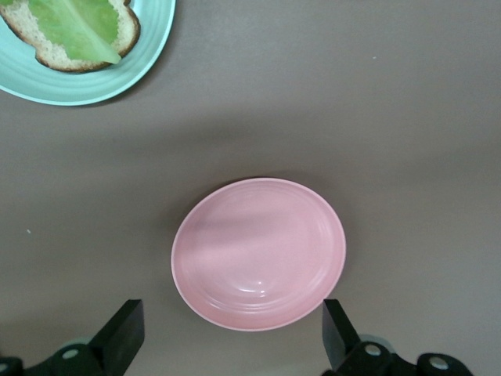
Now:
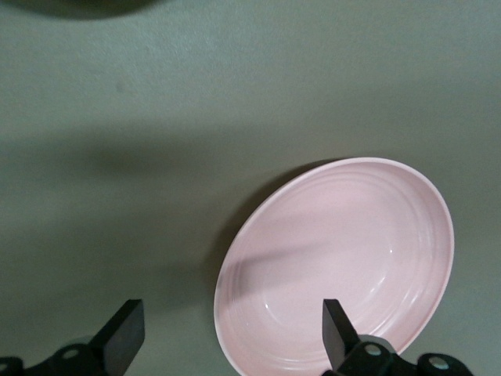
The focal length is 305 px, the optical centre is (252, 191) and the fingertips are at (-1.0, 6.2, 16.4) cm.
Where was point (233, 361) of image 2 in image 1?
[188, 301]
